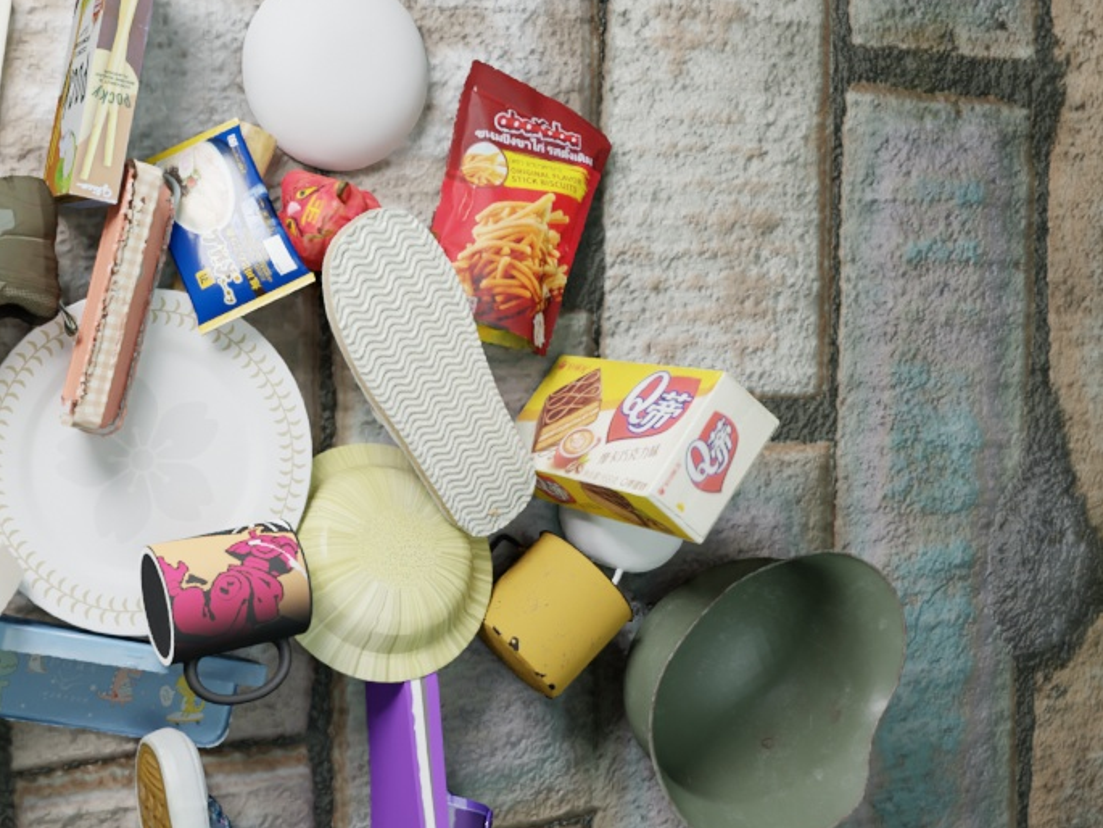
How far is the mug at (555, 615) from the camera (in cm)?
117.7
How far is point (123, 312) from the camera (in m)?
0.96
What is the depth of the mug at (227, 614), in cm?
101.0
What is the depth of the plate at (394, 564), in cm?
110.3
